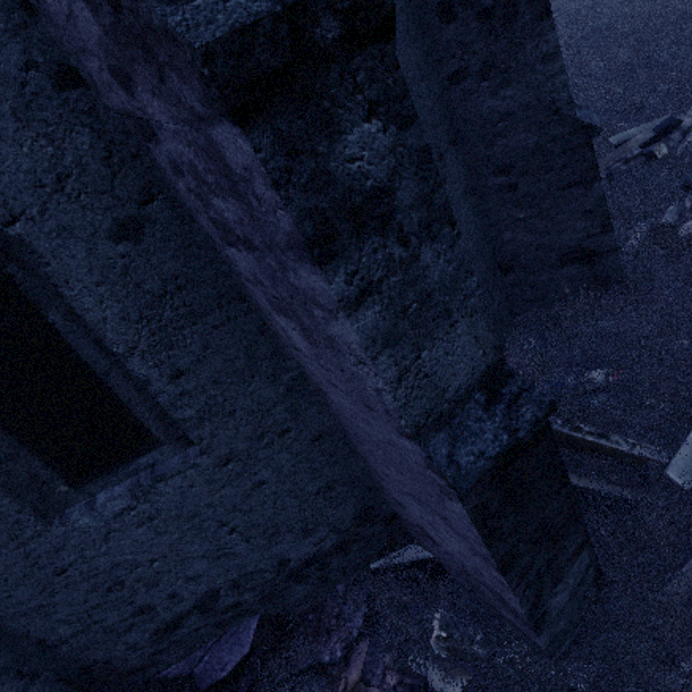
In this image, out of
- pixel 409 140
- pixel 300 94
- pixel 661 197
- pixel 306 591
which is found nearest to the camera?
pixel 300 94

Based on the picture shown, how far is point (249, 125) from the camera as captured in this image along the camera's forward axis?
1494 millimetres

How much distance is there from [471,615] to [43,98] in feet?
13.2

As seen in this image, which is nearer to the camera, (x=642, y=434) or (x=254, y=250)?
(x=254, y=250)

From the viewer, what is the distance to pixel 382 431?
101 inches

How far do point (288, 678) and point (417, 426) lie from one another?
2649 millimetres

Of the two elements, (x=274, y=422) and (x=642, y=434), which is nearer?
(x=274, y=422)

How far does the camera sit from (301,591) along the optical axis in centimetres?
424

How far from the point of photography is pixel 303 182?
1643 mm

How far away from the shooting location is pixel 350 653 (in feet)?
13.2

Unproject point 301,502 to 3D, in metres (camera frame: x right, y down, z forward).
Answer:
(-0.28, 1.07, 3.73)

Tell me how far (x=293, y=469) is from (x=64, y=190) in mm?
2124

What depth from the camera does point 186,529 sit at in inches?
143

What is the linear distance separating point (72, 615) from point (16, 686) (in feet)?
1.53

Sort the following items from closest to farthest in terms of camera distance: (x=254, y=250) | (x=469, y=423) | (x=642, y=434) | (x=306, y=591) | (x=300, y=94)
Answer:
(x=300, y=94) → (x=254, y=250) → (x=469, y=423) → (x=642, y=434) → (x=306, y=591)

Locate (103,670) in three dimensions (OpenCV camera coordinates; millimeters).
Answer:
(-1713, 2318, 4199)

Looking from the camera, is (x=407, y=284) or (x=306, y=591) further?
(x=306, y=591)

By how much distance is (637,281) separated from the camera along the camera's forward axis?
210 inches

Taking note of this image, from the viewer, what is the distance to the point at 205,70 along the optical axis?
134 centimetres

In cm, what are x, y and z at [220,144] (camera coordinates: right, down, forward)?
(-41, -67, 168)

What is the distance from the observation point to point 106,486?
344 cm

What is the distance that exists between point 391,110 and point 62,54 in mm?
1393

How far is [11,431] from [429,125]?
138 inches
